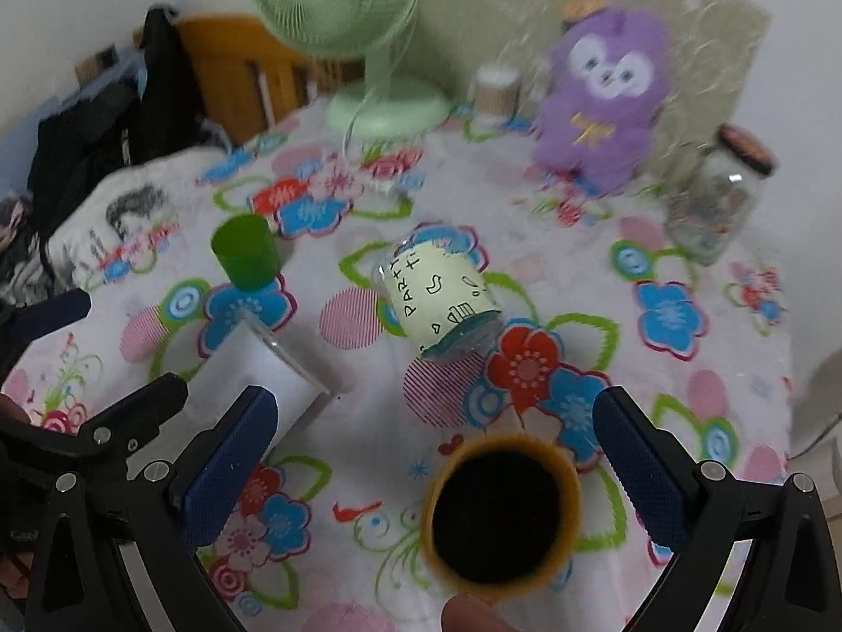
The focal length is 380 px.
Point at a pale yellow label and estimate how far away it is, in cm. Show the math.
Location: (436, 288)
Endpoints: (394, 311), (475, 268)
Size in the image = √((475 − 394)² + (311 − 268)²) = 92 px
Real size ≈ 5.8 cm
Depth = focal length × real size / size in the image = 380 × 5.8 / 92 = 24.0 cm
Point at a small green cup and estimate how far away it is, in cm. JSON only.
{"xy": [246, 238], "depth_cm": 29.3}
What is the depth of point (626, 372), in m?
0.261
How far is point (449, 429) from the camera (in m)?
0.233
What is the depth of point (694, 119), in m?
0.355
